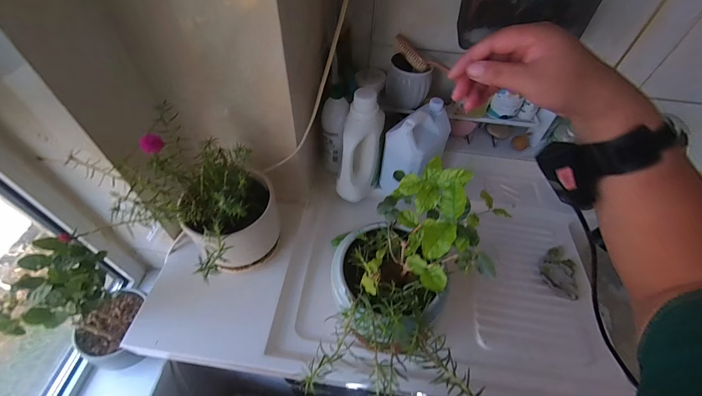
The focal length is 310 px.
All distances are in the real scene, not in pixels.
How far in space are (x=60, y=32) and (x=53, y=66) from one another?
0.044 meters

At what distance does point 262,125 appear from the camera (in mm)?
588

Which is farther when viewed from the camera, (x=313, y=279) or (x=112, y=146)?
(x=313, y=279)

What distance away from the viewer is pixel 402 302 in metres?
0.470

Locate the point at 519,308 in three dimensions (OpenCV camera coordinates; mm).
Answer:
(338, 221, 631)

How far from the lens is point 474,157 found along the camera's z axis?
33.35 inches

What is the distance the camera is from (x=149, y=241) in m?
0.814

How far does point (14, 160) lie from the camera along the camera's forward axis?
485mm

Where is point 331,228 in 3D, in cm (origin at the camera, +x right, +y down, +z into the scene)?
(-4.6, 7.2, 73.4)

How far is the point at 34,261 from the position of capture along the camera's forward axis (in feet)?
1.536

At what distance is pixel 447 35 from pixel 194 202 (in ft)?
2.040

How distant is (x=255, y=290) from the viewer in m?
0.629

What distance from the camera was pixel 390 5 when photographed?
0.708 metres

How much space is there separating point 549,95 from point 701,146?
0.875 metres

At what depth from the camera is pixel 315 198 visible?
0.767m

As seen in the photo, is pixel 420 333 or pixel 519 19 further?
pixel 519 19

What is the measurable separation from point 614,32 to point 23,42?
43.21 inches

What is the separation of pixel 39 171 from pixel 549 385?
0.920 m

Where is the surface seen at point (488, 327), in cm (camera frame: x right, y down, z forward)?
(26.7, 25.1, 61.0)

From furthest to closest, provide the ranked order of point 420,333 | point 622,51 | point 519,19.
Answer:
point 622,51, point 519,19, point 420,333

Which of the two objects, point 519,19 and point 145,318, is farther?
point 519,19

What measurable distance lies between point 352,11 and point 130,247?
30.22 inches

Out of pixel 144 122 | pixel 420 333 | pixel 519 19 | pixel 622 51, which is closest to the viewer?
pixel 420 333
